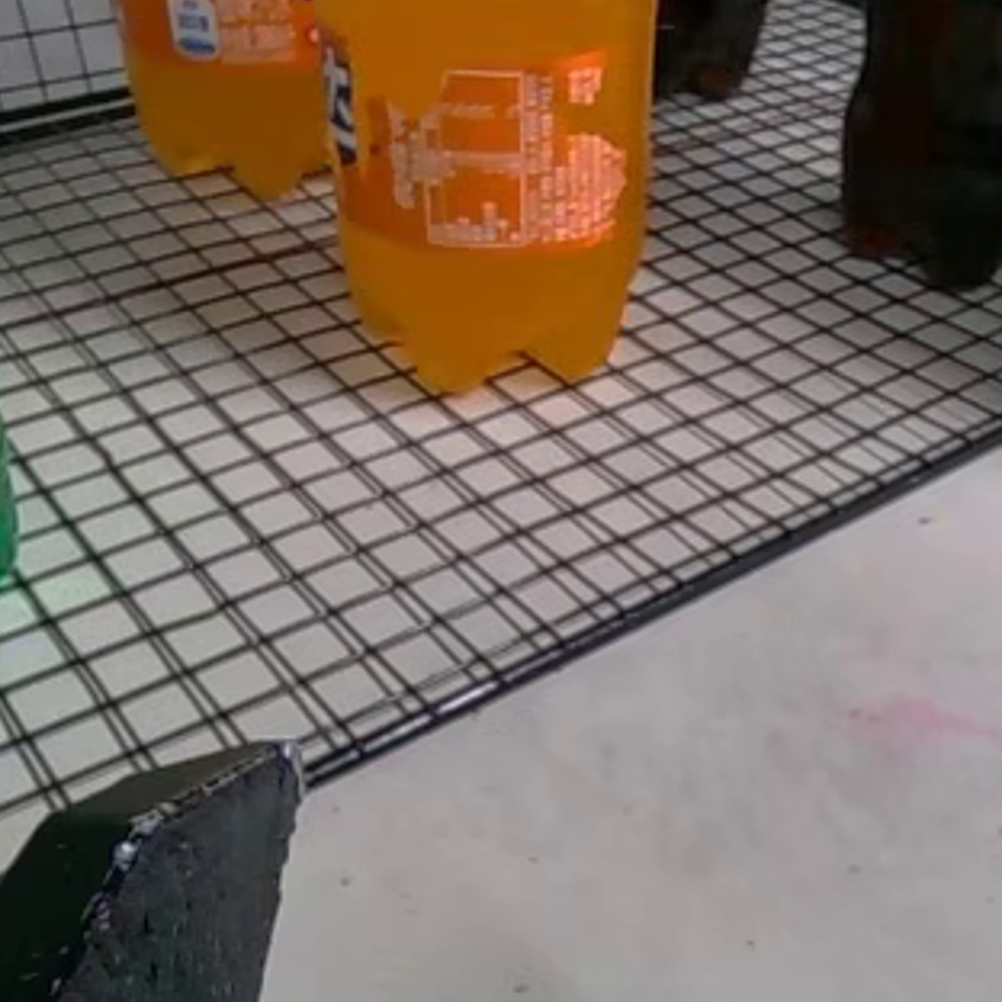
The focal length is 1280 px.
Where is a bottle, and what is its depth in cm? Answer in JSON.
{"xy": [483, 33], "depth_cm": 21.1}
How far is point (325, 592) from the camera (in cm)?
21.3
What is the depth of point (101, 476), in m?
0.236
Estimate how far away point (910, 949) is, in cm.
16.4
